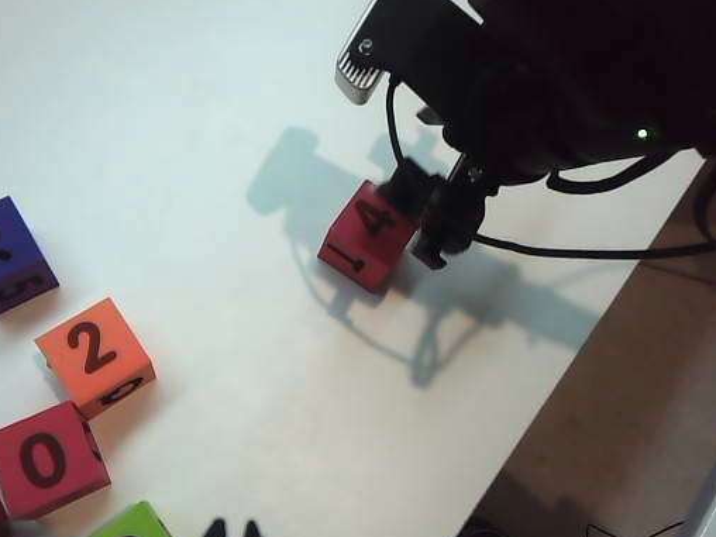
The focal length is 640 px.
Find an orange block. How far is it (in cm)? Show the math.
Pixel: (93, 351)
Opposite edges: (72, 318), (122, 398)
Span in the image = sqrt((122 - 72)**2 + (398 - 318)**2) = 94 px
Physical span ~ 6.1 cm
Depth = focal length * physical span / span in the image = 640 * 6.1 / 94 = 41.5 cm
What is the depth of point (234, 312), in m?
0.465
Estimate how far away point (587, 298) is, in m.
0.510
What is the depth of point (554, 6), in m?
0.236
